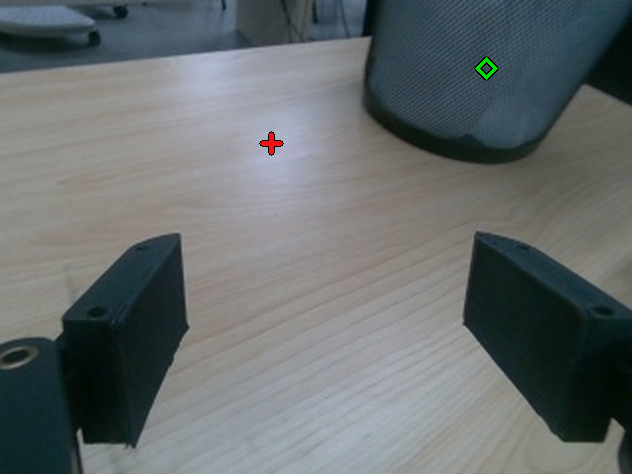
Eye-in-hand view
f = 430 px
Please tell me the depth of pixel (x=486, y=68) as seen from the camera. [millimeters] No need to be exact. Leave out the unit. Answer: 343
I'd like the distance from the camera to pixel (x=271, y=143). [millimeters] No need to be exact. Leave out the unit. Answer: 367
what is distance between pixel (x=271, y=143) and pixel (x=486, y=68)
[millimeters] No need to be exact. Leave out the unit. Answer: 180
